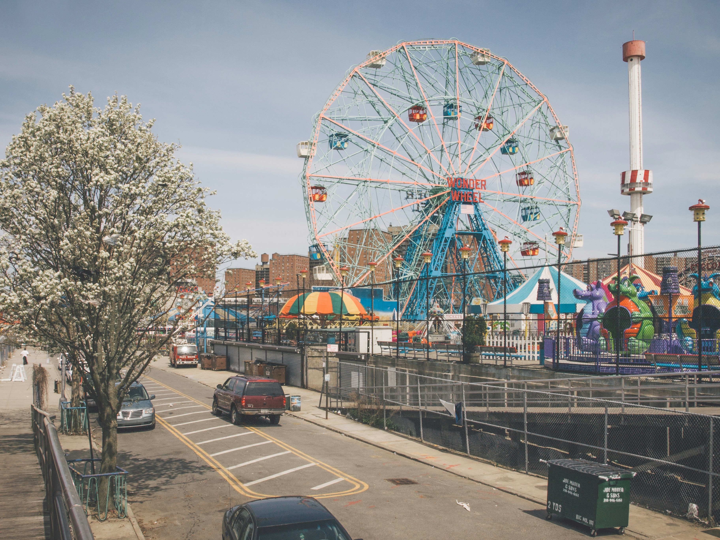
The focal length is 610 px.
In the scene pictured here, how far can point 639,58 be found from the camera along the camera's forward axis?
5575 centimetres

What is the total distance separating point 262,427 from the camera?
838 inches

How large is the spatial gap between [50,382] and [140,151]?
103 feet

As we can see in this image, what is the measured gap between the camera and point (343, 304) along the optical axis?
35.9 m

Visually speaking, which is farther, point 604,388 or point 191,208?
point 604,388

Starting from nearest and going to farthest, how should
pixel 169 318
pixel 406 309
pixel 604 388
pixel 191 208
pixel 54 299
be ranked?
pixel 54 299, pixel 191 208, pixel 604 388, pixel 169 318, pixel 406 309

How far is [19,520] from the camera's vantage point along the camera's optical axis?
848cm

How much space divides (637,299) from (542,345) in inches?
155

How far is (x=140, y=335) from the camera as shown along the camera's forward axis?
40.4ft

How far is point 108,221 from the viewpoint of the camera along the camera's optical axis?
456 inches

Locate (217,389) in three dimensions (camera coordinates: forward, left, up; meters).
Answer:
(23.80, 5.57, -4.66)

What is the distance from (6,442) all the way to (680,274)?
25.7 m

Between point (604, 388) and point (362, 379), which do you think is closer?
point (604, 388)

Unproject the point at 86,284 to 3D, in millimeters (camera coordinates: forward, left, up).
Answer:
(10750, 4832, -260)

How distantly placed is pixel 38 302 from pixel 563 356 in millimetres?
17909

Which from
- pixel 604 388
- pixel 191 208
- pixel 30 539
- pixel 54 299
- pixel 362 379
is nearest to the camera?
pixel 30 539

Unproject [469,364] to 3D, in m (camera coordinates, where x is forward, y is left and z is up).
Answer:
(23.89, -4.31, -3.70)

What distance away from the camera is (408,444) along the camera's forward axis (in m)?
19.0

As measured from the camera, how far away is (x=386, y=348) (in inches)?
1261

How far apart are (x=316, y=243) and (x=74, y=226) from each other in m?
34.4

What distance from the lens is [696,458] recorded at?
12844 mm

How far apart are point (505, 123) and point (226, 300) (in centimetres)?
2944

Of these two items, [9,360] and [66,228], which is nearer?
[66,228]
